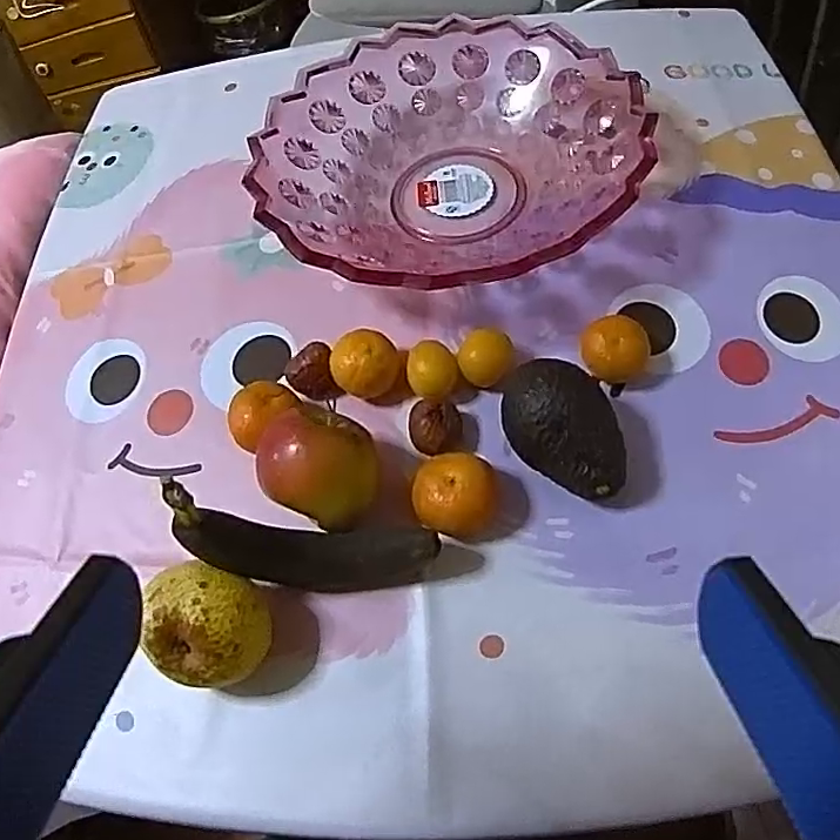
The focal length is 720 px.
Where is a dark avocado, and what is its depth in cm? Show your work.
Pixel: (557, 411)
Opposite edges: (538, 359), (585, 498)
Size in the image = √((585 − 538)² + (498 − 359)²) = 147 px
True size ≈ 7.7 cm
Distance = focal length × true size ÷ size in the image = 720 × 7.7 ÷ 147 = 37.7 cm
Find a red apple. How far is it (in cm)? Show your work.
Pixel: (315, 459)
Opposite edges: (262, 431), (375, 495)
Size in the image = √((375 − 262)² + (495 − 431)²) = 130 px
True size ≈ 6.8 cm
Distance = focal length × true size ÷ size in the image = 720 × 6.8 ÷ 130 = 37.7 cm
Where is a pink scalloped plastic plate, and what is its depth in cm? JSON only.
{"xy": [459, 152], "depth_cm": 54.2}
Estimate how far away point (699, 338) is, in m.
0.428
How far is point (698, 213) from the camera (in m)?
0.481
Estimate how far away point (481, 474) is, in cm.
37.1
